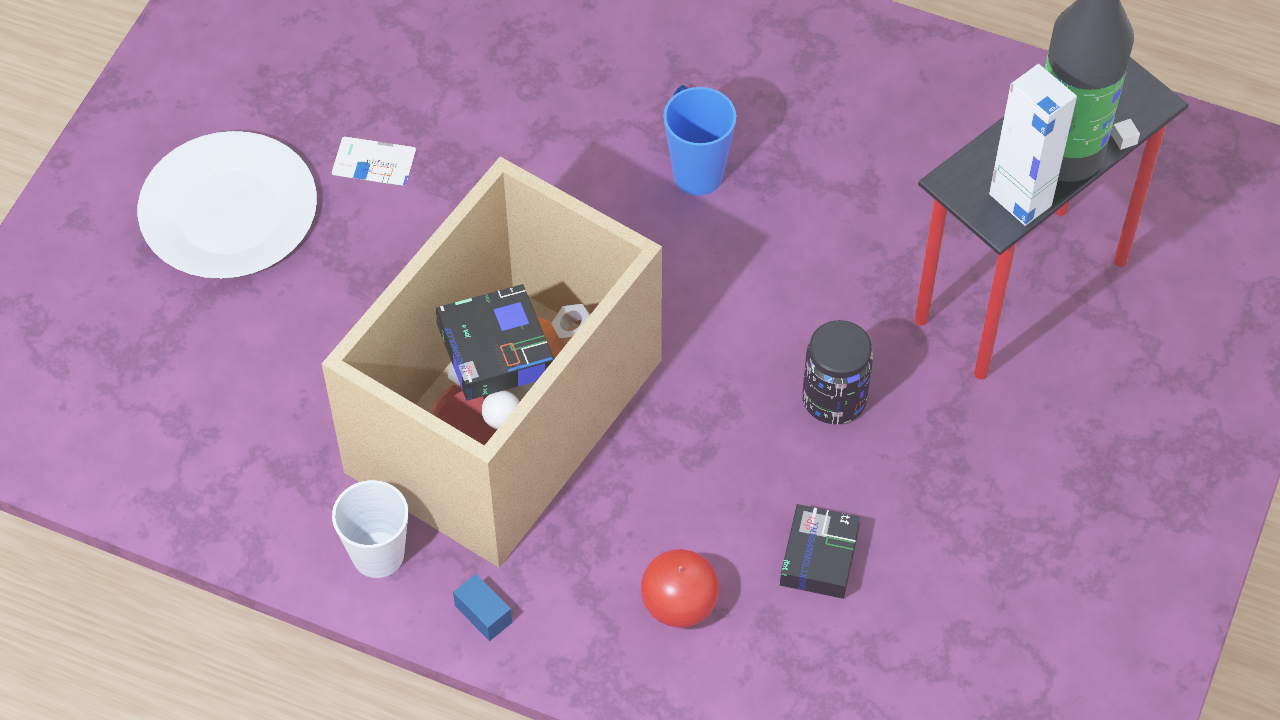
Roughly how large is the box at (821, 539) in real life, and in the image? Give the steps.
Real size ≈ 8.8 cm
Opposite edges: (811, 591), (828, 510)
Size in the image = √((828 − 811)² + (591 − 510)²) = 83 px
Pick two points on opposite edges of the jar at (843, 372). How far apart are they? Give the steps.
Real size ≈ 6.7 cm
Opposite edges: (805, 368), (870, 375)
Size in the image = √((870 − 805)² + (375 − 368)²) = 65 px
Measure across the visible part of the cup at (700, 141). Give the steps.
Real size ≈ 12.1 cm
Opposite edges: (700, 87), (700, 194)
Size in the image = 194 − 87 = 107 px
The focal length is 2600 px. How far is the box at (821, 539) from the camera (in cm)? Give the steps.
Distance from the camera = focal length × real size ÷ size in the image = 2600 × 8.8 ÷ 83 = 275.7 cm
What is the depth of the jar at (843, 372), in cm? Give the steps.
Distance from the camera = focal length × real size ÷ size in the image = 2600 × 6.7 ÷ 65 = 268.0 cm
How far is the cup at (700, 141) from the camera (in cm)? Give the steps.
Distance from the camera = focal length × real size ÷ size in the image = 2600 × 12.1 ÷ 107 = 294.0 cm
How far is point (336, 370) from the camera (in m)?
2.532
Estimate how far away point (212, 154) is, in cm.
292.3
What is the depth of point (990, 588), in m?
2.651
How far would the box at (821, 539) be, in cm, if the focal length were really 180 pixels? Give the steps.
Distance from the camera = focal length × real size ÷ size in the image = 180 × 8.8 ÷ 83 = 19.1 cm
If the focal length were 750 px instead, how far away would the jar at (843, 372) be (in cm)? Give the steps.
Distance from the camera = focal length × real size ÷ size in the image = 750 × 6.7 ÷ 65 = 77.3 cm
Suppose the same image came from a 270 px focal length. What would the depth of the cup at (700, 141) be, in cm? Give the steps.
Distance from the camera = focal length × real size ÷ size in the image = 270 × 12.1 ÷ 107 = 30.5 cm
